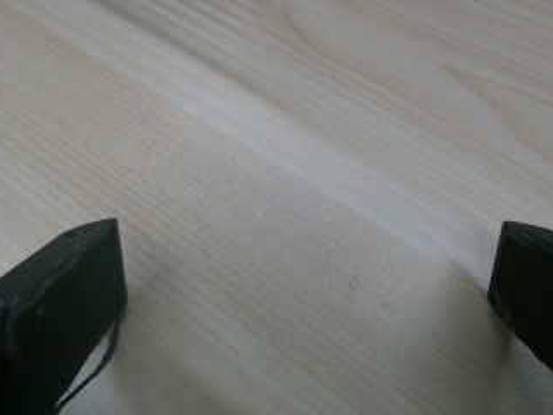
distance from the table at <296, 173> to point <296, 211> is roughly 0.013 m
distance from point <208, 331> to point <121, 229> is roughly 0.038 m
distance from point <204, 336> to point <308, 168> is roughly 0.057 m
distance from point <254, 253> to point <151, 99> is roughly 0.067 m
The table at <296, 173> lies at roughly 0.116 m from the camera.
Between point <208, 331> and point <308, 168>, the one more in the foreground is point <208, 331>.
